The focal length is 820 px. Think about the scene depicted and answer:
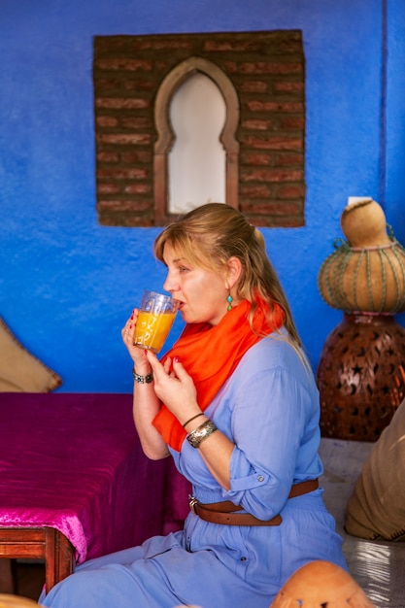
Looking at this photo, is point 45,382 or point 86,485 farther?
point 45,382

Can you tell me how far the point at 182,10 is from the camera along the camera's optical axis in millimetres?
4367

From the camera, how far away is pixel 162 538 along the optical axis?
196 centimetres

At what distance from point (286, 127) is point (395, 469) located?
2533 millimetres

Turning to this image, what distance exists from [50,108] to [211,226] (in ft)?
9.50

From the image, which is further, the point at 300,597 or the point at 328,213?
the point at 328,213

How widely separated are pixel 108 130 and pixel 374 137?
1.43 metres

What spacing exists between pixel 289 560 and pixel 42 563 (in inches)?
79.3

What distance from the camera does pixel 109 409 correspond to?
9.18ft

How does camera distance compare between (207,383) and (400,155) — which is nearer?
(207,383)

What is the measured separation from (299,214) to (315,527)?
280cm

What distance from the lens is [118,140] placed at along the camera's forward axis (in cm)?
449

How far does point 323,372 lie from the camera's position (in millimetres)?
3867

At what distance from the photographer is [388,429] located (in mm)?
2482

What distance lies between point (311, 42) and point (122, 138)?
1.12 metres

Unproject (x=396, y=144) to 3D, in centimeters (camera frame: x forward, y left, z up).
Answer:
(425, -100, 82)

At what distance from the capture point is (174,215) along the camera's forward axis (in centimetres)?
454

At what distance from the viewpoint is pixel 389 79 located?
4.21 meters

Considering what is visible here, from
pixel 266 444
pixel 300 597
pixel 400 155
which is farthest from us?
pixel 400 155

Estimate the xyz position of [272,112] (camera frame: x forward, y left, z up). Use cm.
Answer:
(435, -37, 101)

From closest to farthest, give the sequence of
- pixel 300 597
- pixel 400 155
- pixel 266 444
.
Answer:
pixel 300 597
pixel 266 444
pixel 400 155

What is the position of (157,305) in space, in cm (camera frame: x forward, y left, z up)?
(197, 11, 0)

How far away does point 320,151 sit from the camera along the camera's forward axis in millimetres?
4355
